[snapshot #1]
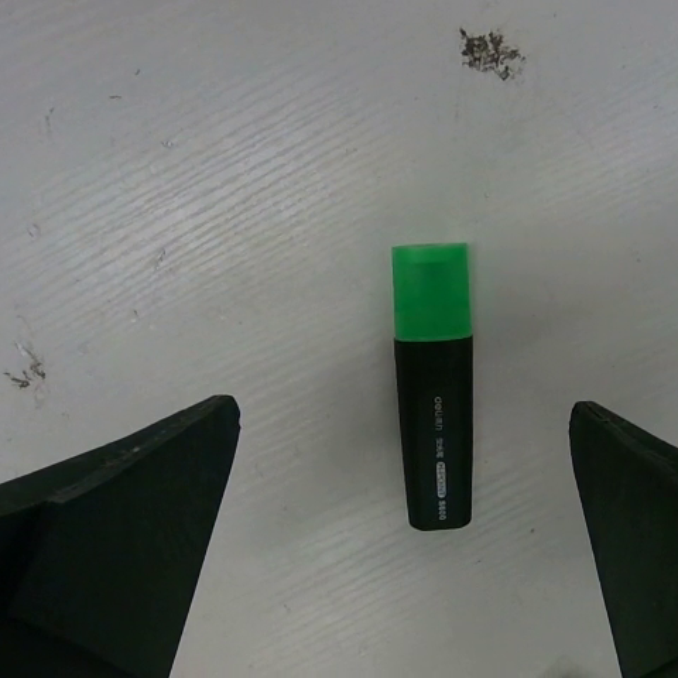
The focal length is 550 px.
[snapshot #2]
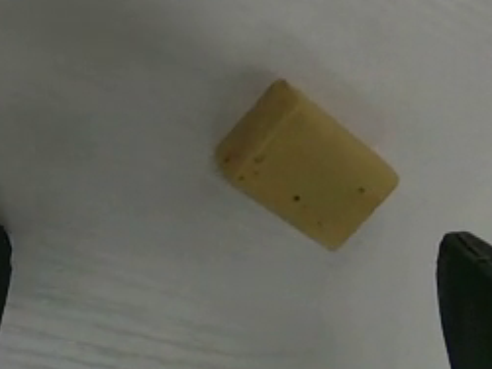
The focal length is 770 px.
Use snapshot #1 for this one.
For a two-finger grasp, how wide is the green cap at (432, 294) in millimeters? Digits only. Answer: 26
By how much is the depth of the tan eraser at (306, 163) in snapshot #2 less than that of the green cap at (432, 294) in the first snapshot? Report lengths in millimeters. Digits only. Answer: 35
